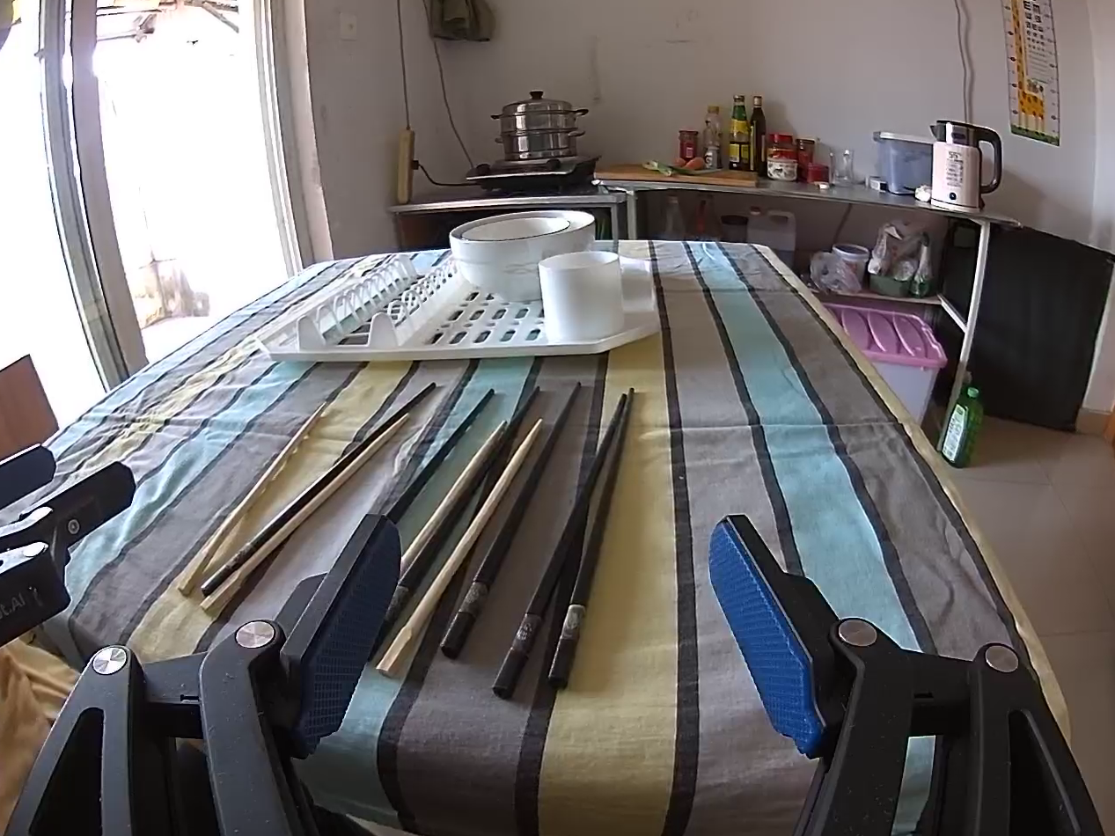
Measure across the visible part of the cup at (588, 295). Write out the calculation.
True size ≈ 6.6 cm
Edges: (541, 300), (623, 293)
Apparent size = √((623 - 541)² + (300 - 293)²) = 82 px
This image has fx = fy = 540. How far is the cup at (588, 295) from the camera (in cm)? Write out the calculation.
Depth = focal length × true size / apparent size = 540 × 6.6 / 82 = 43.5 cm
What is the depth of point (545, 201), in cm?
141.0
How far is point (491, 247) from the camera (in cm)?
50.5
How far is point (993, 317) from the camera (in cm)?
131.1
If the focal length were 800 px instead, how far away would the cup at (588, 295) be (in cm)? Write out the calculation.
Depth = focal length × true size / apparent size = 800 × 6.6 / 82 = 64.4 cm
